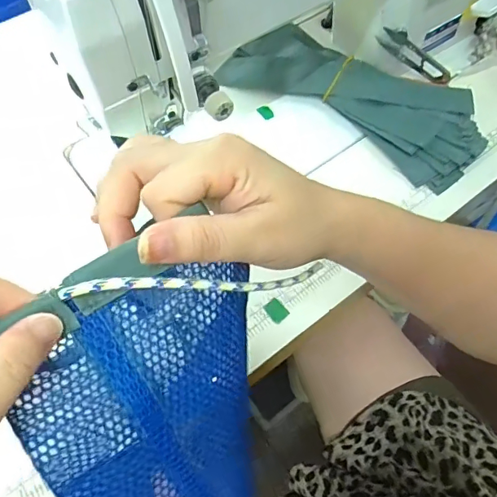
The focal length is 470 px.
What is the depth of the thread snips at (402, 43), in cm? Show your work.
Edges: (382, 28), (444, 84)
Actual size: about 9.0 cm
Size in pixels = sqrt((444 - 382)^2 + (84 - 28)^2) = 84 px
Depth = focal length * actual size / size in pixels = 470 * 9.0 / 84 = 50.4 cm
